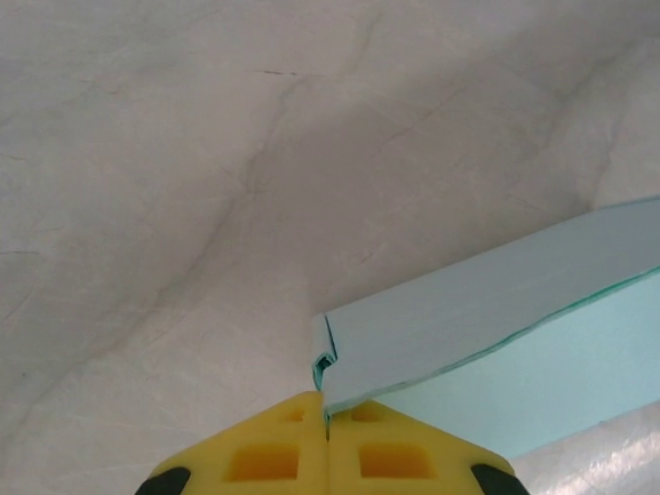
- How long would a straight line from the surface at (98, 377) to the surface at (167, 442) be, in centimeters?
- approximately 4.9 cm
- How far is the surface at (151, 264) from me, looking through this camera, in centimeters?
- approximately 23.5 cm
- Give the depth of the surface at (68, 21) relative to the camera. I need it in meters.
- approximately 0.259 m
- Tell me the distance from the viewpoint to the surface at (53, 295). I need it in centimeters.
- approximately 23.5 cm
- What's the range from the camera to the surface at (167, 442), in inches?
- approximately 8.7 in
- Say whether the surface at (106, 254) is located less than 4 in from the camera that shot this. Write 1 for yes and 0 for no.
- 0
